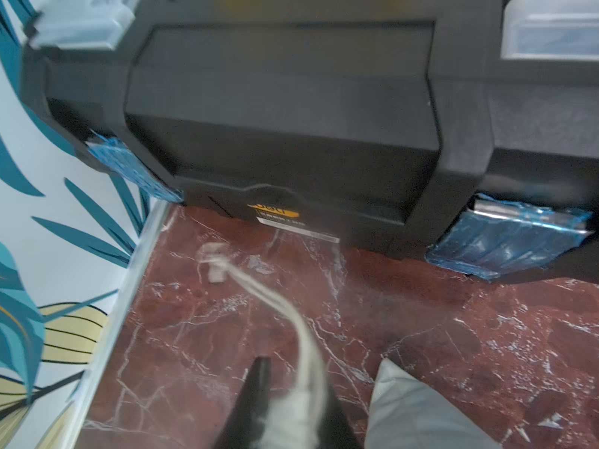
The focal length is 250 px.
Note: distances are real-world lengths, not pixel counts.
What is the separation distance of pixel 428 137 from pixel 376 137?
0.063 feet

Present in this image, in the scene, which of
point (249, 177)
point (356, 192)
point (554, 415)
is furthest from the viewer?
point (554, 415)

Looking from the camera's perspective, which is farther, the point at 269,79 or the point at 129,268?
the point at 129,268

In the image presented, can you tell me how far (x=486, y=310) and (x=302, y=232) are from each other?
17.4 centimetres

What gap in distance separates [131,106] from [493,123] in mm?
176

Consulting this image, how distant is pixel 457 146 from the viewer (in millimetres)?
99

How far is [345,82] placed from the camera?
105 mm

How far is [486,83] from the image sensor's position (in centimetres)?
9.3

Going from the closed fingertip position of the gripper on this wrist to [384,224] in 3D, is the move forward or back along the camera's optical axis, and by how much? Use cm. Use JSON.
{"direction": "forward", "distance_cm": 6.3}

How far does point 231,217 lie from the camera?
29.1 cm

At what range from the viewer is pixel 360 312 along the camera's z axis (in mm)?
243

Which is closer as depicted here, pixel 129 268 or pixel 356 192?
pixel 356 192

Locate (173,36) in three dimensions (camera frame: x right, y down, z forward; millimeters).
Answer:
(-70, -97, 134)

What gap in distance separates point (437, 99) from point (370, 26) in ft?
0.146

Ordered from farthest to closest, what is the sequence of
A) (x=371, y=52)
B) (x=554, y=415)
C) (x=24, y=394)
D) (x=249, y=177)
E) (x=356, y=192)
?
1. (x=24, y=394)
2. (x=554, y=415)
3. (x=249, y=177)
4. (x=356, y=192)
5. (x=371, y=52)

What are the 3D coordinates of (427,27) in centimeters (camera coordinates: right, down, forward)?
(5.1, -7.5, 10.5)

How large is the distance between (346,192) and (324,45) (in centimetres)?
6.9

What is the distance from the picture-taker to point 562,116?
0.294ft

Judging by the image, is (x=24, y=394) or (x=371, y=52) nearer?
(x=371, y=52)

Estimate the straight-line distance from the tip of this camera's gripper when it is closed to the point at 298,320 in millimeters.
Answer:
159

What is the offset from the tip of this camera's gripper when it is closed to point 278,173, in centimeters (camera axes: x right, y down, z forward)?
(-0.7, -7.9, 5.6)

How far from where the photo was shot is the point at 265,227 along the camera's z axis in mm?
288

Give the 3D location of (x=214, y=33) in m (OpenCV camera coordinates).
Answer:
(-0.045, -0.094, 0.129)

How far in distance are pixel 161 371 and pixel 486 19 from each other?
34.0 centimetres

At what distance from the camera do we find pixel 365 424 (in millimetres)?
214

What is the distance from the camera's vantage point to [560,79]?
88 millimetres

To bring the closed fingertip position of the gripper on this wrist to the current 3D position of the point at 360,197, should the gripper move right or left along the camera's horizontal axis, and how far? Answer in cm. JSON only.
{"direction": "right", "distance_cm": 4.0}
